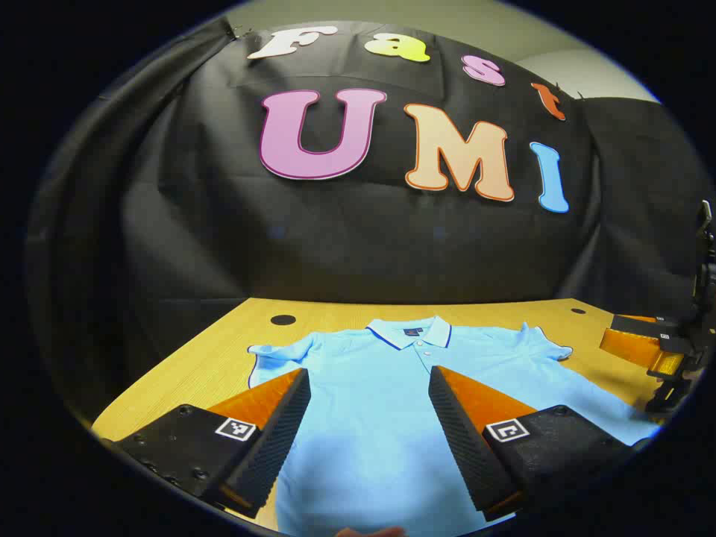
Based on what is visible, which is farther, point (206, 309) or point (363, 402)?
point (206, 309)

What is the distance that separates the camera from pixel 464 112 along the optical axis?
1.593ft

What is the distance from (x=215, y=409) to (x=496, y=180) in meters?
0.718

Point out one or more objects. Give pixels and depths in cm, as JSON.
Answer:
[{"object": "wooden table", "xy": [209, 358], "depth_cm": 27.6}, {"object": "dark-trimmed collar", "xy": [411, 332], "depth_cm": 42.8}, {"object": "black cloth wall", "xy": [344, 246], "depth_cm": 56.9}]

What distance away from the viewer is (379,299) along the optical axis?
0.596 meters

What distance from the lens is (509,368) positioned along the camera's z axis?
261 millimetres

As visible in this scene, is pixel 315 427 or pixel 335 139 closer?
pixel 315 427

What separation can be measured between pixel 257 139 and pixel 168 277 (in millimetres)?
473

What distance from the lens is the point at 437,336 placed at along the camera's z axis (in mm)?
388

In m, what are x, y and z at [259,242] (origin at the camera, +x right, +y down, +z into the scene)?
(-0.248, -0.074, 0.560)

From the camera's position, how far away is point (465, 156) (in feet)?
1.691

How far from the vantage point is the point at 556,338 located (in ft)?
1.090

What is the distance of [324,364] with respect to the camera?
0.311 m

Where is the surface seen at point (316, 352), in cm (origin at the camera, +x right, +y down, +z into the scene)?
(-6.6, 14.7, 34.6)

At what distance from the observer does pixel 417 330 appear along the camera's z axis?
43.3 centimetres

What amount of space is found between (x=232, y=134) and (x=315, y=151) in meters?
0.253

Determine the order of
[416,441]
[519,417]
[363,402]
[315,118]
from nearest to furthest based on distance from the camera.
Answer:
1. [519,417]
2. [416,441]
3. [363,402]
4. [315,118]

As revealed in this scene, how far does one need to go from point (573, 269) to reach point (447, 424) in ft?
2.782
